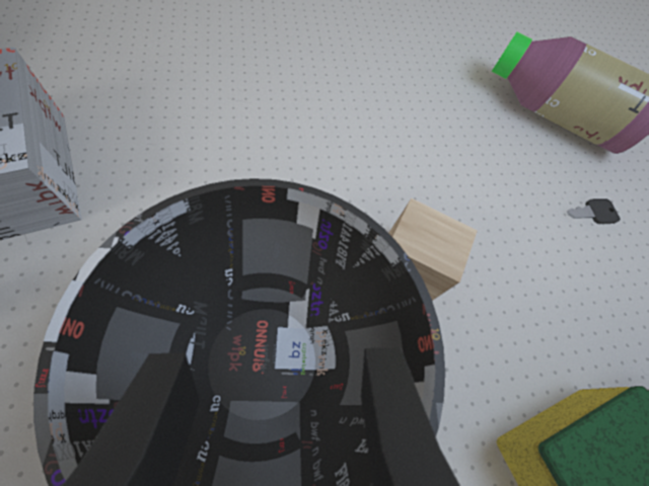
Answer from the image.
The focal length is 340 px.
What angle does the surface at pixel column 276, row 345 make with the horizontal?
0 deg
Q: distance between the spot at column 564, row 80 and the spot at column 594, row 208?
4 in
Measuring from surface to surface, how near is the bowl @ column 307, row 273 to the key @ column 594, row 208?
7 in
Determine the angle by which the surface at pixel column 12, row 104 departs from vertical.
90 deg
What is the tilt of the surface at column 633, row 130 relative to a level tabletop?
77 deg
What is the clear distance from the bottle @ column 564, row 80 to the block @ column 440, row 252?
6 in
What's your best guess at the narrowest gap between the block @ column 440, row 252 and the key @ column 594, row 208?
4 in
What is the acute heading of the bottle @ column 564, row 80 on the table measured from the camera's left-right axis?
32 deg
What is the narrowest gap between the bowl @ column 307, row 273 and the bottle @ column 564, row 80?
8 in
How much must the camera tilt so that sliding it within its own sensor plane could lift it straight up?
63 deg
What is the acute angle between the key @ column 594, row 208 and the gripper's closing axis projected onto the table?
5 deg
